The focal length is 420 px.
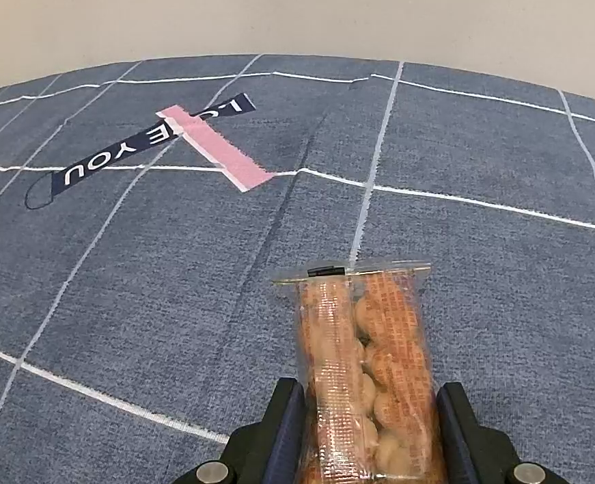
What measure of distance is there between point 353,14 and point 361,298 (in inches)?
10.21

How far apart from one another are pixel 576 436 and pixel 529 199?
0.117 m

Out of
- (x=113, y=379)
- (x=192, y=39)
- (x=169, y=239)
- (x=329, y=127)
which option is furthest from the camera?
(x=192, y=39)

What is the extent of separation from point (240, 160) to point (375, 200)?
0.077 meters

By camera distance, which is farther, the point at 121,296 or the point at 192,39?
the point at 192,39

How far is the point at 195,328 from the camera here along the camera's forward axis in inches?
5.81

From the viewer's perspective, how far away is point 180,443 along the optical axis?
0.386ft

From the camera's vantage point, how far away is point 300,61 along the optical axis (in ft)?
1.037

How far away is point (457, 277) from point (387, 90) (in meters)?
0.162

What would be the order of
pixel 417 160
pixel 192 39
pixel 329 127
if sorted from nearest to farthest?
pixel 417 160, pixel 329 127, pixel 192 39

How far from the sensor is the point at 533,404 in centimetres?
11.2

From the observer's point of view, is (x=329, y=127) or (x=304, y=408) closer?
(x=304, y=408)

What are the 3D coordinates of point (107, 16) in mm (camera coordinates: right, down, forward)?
(-200, -230, 354)

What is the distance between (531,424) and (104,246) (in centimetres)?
19.0

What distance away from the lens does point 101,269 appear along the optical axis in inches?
6.90

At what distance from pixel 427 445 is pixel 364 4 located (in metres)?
0.305

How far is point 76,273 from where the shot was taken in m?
0.176

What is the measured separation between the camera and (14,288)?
176mm

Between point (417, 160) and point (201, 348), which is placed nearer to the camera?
point (201, 348)

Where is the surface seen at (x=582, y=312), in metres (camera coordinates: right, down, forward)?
(0.108, 0.025, 0.133)

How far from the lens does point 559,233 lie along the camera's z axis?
0.163m

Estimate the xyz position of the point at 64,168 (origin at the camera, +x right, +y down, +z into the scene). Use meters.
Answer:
(-0.156, -0.052, 0.248)

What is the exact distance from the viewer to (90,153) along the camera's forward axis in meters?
0.254
